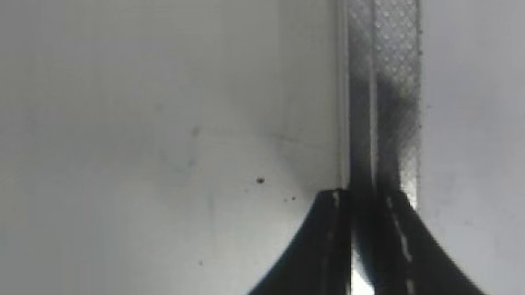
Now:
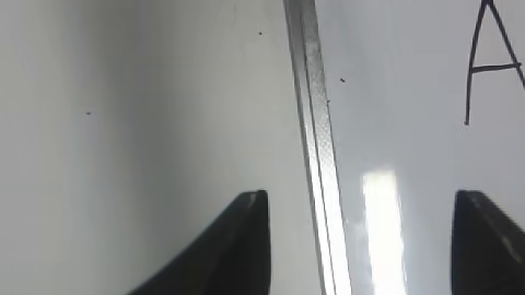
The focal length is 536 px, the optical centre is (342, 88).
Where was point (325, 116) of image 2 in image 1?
out of view
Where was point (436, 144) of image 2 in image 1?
out of view
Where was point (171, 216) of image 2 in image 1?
out of view
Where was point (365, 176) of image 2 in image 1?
out of view
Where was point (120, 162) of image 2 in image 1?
out of view
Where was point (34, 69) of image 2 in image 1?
out of view
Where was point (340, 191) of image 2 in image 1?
out of view
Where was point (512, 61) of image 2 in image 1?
out of view
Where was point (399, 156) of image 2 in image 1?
out of view
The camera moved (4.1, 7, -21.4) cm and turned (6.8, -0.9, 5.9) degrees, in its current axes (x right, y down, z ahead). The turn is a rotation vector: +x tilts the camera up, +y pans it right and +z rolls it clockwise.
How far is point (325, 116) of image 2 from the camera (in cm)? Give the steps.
In image 1: out of view, so can't triangulate
Depth by eye: about 33.9 cm
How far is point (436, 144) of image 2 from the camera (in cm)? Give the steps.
In image 1: out of view, so can't triangulate
Depth by eye: about 34.8 cm
